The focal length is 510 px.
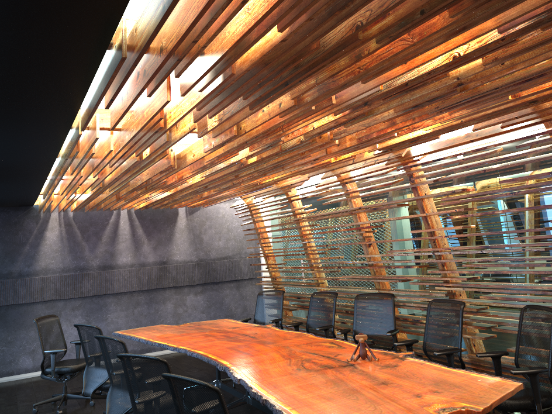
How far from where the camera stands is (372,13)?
2267 mm

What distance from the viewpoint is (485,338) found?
5.83m

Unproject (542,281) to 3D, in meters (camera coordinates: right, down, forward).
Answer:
(3.08, 0.85, 6.08)

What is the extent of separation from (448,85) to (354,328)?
4355 mm

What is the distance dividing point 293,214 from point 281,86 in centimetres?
546

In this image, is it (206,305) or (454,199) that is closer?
(454,199)

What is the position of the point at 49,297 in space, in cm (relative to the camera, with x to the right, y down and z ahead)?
(-425, 167, 1003)

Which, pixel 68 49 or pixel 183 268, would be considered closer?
pixel 68 49

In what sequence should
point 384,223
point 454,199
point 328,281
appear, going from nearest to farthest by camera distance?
point 454,199
point 384,223
point 328,281

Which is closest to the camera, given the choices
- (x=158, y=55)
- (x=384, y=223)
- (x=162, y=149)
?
(x=158, y=55)

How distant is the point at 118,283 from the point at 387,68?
8.80 meters

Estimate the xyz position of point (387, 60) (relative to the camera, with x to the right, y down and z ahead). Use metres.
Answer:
(0.66, -0.85, 2.91)

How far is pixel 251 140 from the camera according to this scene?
478 cm

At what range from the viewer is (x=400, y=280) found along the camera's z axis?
266 inches

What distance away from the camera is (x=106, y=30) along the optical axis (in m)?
2.47

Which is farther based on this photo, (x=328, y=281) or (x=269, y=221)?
(x=269, y=221)

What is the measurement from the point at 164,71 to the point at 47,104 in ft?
4.21

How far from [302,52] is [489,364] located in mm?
4621

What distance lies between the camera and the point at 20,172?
612 cm

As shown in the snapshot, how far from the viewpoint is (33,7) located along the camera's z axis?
219 cm

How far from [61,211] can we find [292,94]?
25.3 feet

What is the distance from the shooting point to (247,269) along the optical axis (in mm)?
11903

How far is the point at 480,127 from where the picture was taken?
4.79 metres
